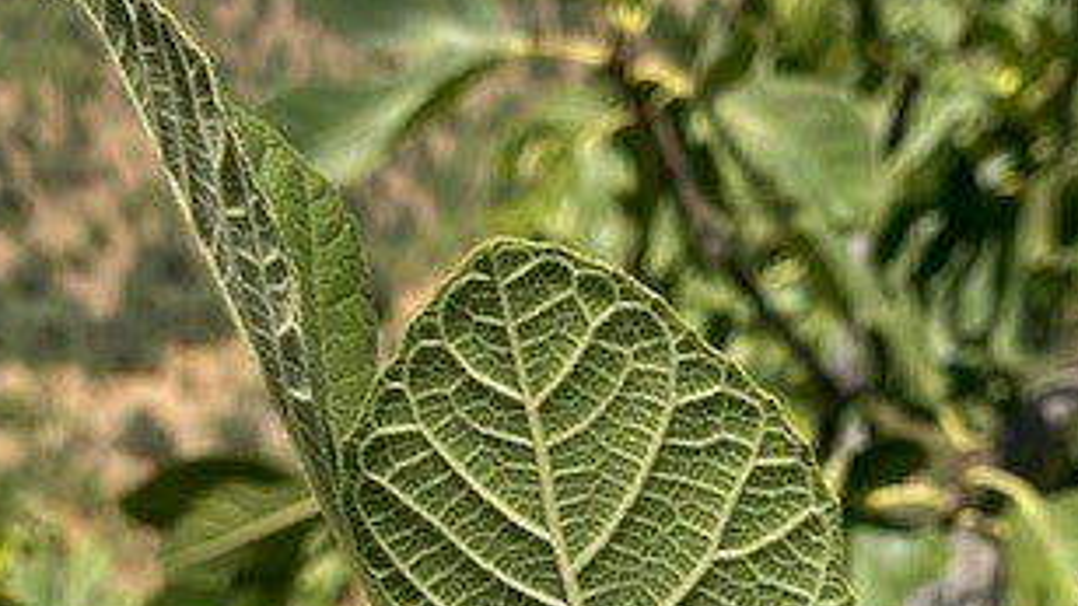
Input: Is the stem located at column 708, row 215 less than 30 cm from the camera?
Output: no
